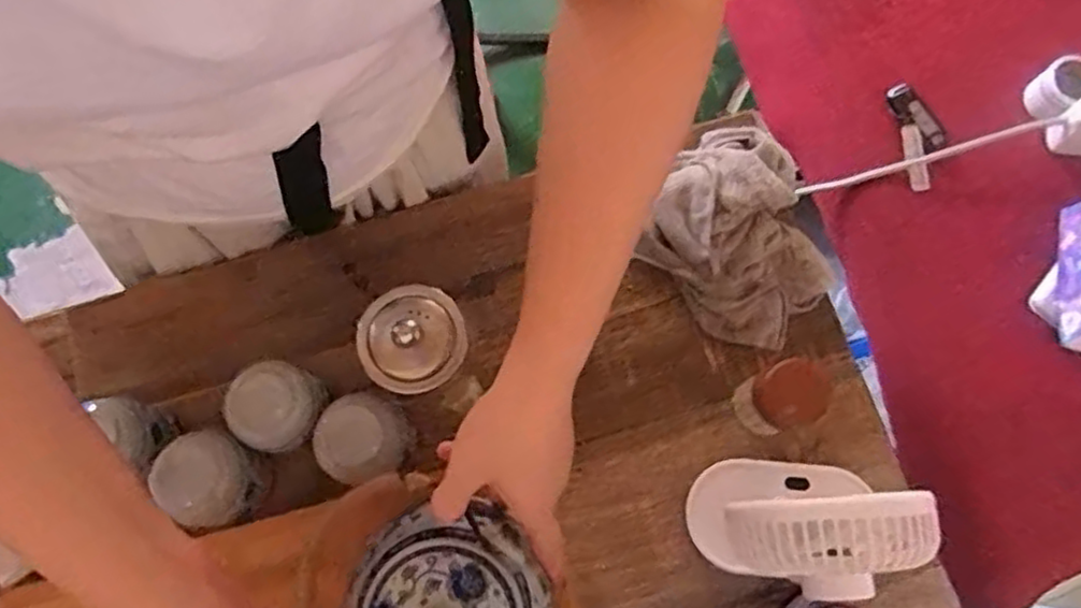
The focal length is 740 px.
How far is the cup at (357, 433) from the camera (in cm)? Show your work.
Opposite edges: (312, 438), (416, 438)
Physical span: about 7.4 cm
Span in the image = 416 - 312 = 104 px
Distance = focal length * physical span / span in the image = 740 * 7.4 / 104 = 52.7 cm
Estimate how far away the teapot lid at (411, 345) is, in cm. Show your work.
Opposite edges: (355, 342), (469, 342)
Physical span: about 7.8 cm
Span in the image = 469 - 355 = 114 px
Distance = focal length * physical span / span in the image = 740 * 7.8 / 114 = 50.6 cm
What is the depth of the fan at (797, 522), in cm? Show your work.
Opposite edges: (687, 494), (932, 560)
Physical span: about 16.7 cm
Span in the image = sqrt((932 - 687)^2 + (560 - 494)^2) = 254 px
Distance = focal length * physical span / span in the image = 740 * 16.7 / 254 = 48.7 cm
